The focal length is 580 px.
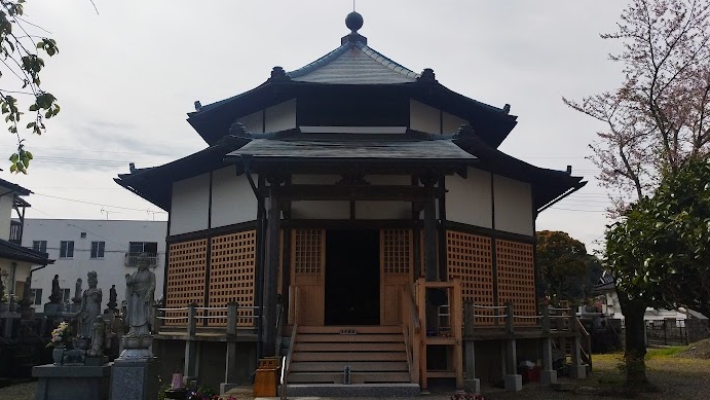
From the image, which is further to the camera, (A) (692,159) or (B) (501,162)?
(B) (501,162)

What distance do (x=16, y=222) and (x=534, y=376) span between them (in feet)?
123

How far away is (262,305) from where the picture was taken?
1294cm

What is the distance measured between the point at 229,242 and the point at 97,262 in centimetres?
3491

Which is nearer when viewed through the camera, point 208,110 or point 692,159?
point 692,159

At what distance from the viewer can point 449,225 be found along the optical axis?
14543 millimetres

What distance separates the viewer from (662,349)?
2999cm

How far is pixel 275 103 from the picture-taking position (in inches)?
611

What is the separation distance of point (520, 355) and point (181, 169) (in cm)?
1083

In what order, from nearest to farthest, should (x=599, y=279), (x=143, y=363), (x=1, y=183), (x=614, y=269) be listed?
(x=614, y=269), (x=143, y=363), (x=1, y=183), (x=599, y=279)

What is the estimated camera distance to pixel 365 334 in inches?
503

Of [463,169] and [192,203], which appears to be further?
[192,203]

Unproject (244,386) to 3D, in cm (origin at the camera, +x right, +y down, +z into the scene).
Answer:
(-248, 416, 1289)

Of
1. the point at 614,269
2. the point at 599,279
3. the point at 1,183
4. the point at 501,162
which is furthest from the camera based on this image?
the point at 599,279

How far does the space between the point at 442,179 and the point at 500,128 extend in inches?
196

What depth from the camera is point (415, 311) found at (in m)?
11.9

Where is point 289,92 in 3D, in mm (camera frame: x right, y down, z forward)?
(-1648, -2706, 14598)

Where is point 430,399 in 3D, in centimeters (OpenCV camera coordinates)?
(135, 360, 1031)

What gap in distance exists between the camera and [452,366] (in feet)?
39.0

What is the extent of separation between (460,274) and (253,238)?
539 centimetres

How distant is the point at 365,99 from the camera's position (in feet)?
49.3

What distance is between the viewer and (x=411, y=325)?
11.8 m

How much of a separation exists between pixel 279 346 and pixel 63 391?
15.0 feet
